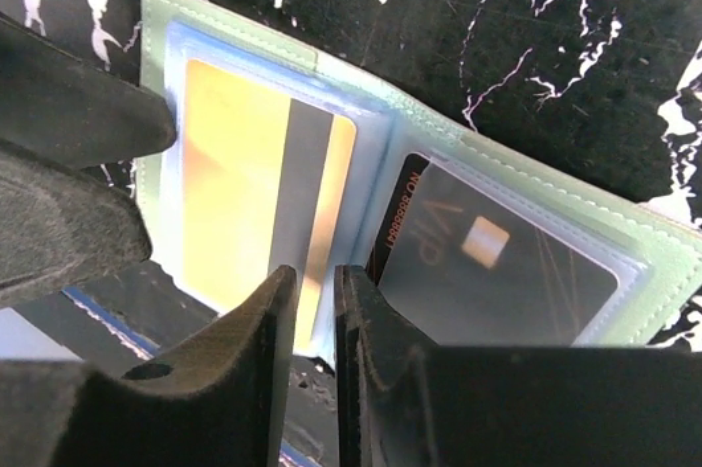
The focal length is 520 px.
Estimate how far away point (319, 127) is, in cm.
13.5
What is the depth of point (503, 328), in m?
0.133
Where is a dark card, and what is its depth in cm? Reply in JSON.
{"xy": [461, 263], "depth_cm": 13.1}
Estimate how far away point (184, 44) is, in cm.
14.8
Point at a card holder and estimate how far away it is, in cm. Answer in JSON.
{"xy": [296, 158], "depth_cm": 14.3}
